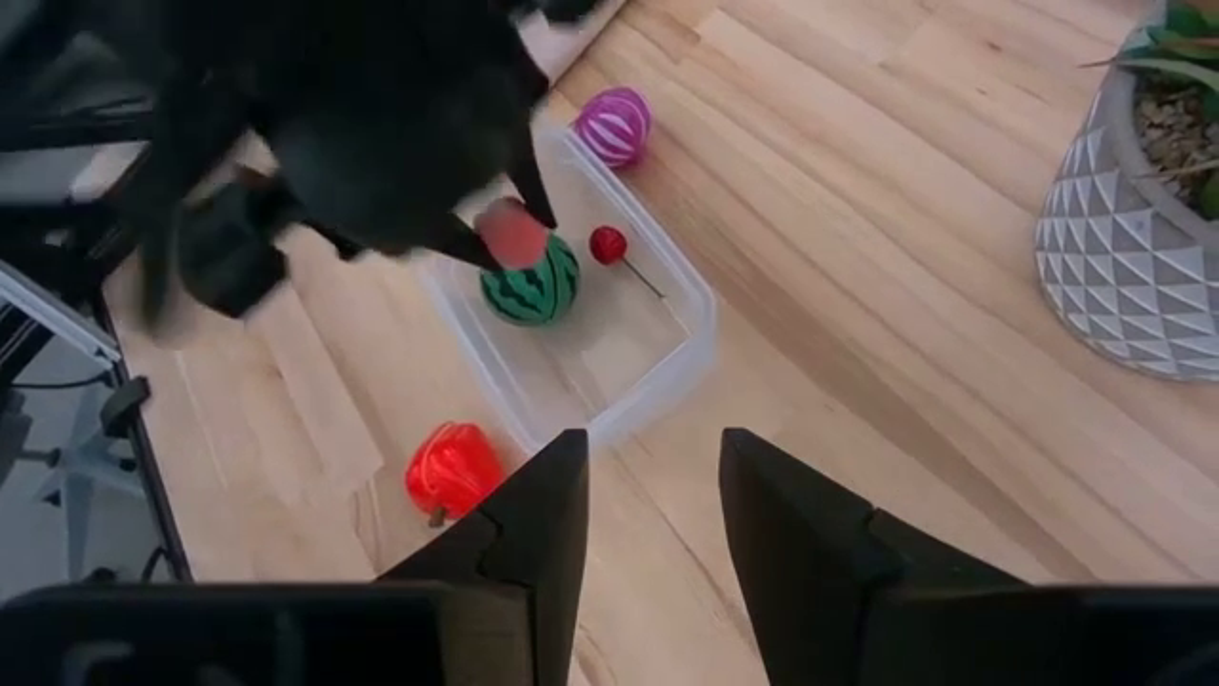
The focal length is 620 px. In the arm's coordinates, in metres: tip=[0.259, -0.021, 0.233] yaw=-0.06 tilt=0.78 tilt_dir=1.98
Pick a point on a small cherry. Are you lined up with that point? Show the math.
Small cherry: at (606, 241)
Where the gripper would land, going straight down: (814, 520)
Error right in the picture ≈ -0.111 m
Error up in the picture ≈ 0.175 m
Picture right, in the arm's axes = (cos(yaw), sin(yaw)) = (cos(-0.06), sin(-0.06)) = (0.998, -0.060)
Picture up, in the arm's axes = (-sin(yaw), cos(yaw)) = (0.060, 0.998)
Move = error right × picture right + error up × picture up = -0.111 × (0.998, -0.060) + 0.175 × (0.060, 0.998) = (-0.100, 0.181) m
Target = tip + move = (0.259, -0.021) + (-0.100, 0.181) = (0.159, 0.160) m
Distance to move = √((-0.100)² + 0.181²) = 0.207 m
Lined up (within 0.02 m)? 0.207 ≥ 0.02, so no
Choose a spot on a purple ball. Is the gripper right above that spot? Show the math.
Purple ball: at (612, 124)
Where the gripper would land, going straight down: (814, 520)
Error right in the picture ≈ -0.096 m
Error up in the picture ≈ 0.242 m
Picture right, in the arm's axes = (cos(yaw), sin(yaw)) = (cos(-0.06), sin(-0.06)) = (0.998, -0.060)
Picture up, in the arm's axes = (-sin(yaw), cos(yaw)) = (0.060, 0.998)
Move = error right × picture right + error up × picture up = -0.096 × (0.998, -0.060) + 0.242 × (0.060, 0.998) = (-0.081, 0.247) m
Target = tip + move = (0.259, -0.021) + (-0.081, 0.247) = (0.178, 0.226) m
Distance to move = √((-0.081)² + 0.247²) = 0.260 m
Lined up (within 0.02 m)? 0.260 ≥ 0.02, so no
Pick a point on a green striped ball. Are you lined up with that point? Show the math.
Green striped ball: at (530, 294)
Where the gripper would land, going straight down: (814, 520)
Error right in the picture ≈ -0.143 m
Error up in the picture ≈ 0.128 m
Picture right, in the arm's axes = (cos(yaw), sin(yaw)) = (cos(-0.06), sin(-0.06)) = (0.998, -0.060)
Picture up, in the arm's axes = (-sin(yaw), cos(yaw)) = (0.060, 0.998)
Move = error right × picture right + error up × picture up = -0.143 × (0.998, -0.060) + 0.128 × (0.060, 0.998) = (-0.135, 0.136) m
Target = tip + move = (0.259, -0.021) + (-0.135, 0.136) = (0.124, 0.115) m
Distance to move = √((-0.135)² + 0.136²) = 0.192 m
Lined up (within 0.02 m)? 0.192 ≥ 0.02, so no
